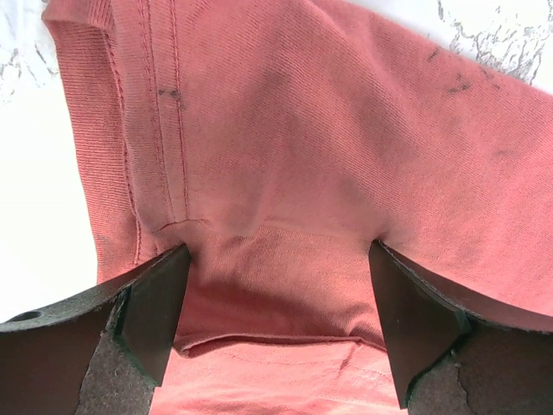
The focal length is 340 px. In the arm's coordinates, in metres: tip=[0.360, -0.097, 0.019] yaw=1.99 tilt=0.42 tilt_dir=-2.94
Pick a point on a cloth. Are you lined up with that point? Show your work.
Cloth: at (275, 136)
Going straight down, the gripper lands at: (277, 251)
Gap right in the image ≈ -0.001 m
Gap up in the image ≈ 0.053 m
Image right, in the arm's axes = (cos(yaw), sin(yaw)) = (cos(1.99), sin(1.99)) = (-0.407, 0.913)
Image up, in the arm's axes = (-sin(yaw), cos(yaw)) = (-0.913, -0.407)
Move = gap right × image right + gap up × image up = -0.001 × (-0.407, 0.913) + 0.053 × (-0.913, -0.407) = (-0.048, -0.022) m
Target = tip + move = (0.360, -0.097) + (-0.048, -0.022) = (0.312, -0.119) m
Distance to move = √((-0.048)² + (-0.022)²) = 0.053 m
Lined up (within 0.02 m)? 0.053 ≥ 0.02, so no
